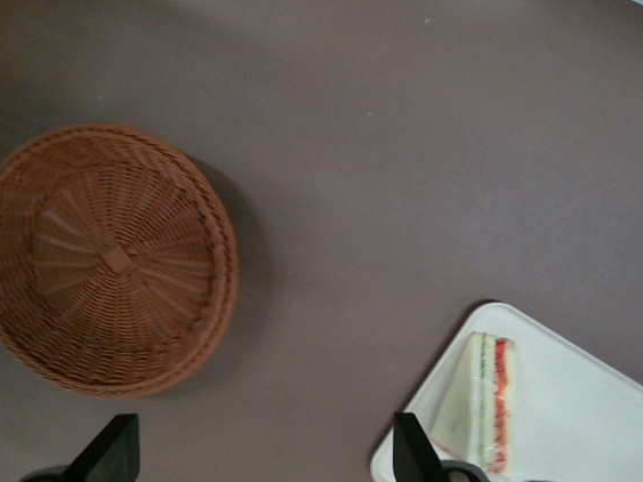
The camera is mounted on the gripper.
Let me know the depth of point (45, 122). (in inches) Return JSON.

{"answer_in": 19.8}

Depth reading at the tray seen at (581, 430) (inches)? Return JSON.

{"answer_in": 19.6}

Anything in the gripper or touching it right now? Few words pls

nothing, it's empty

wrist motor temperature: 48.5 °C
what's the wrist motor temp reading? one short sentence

The wrist motor temperature reads 48.5 °C.

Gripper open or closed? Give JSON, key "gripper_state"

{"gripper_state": "open"}

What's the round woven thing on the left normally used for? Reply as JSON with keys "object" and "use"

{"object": "wicker basket", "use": "holding or serving items such as bread or fruit"}

